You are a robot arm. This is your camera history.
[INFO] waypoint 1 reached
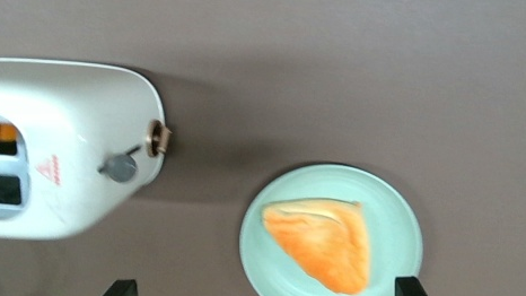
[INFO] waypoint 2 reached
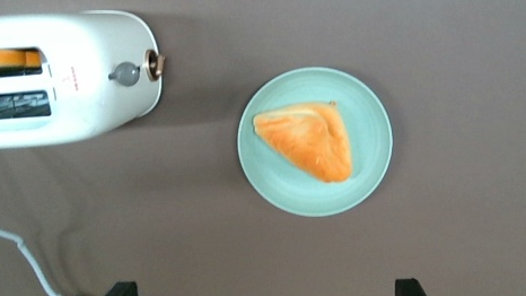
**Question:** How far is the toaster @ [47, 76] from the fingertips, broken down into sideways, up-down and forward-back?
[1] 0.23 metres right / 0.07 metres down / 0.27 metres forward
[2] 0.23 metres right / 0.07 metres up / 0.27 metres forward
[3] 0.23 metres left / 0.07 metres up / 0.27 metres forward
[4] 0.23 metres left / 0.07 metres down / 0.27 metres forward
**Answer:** [3] 0.23 metres left / 0.07 metres up / 0.27 metres forward

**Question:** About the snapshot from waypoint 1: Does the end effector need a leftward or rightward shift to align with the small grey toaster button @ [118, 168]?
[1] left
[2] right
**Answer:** [1] left

